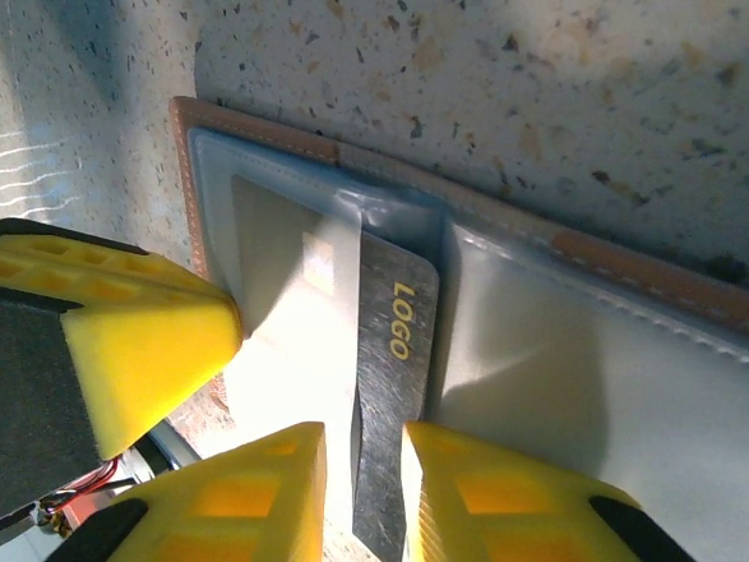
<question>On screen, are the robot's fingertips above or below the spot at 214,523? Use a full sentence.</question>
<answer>In the photo, the robot's fingertips are above the spot at 214,523.</answer>
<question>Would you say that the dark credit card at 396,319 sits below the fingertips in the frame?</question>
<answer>No.</answer>
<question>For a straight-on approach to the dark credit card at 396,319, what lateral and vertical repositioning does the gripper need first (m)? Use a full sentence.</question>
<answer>The end effector points straight at the dark credit card at 396,319 after shifting 0.005 m right and 0.025 m up.</answer>
